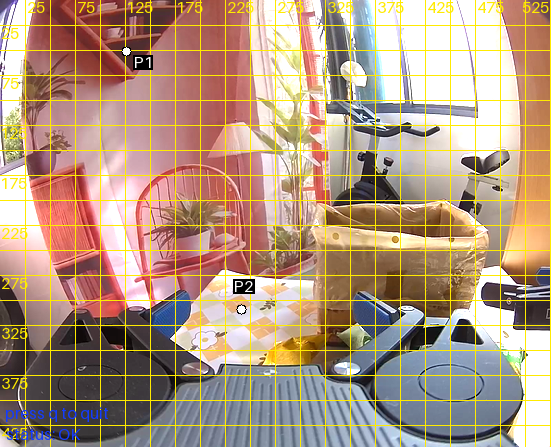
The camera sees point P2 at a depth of 574 mm.
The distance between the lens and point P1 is 570 mm.
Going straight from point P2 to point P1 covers 853 mm.
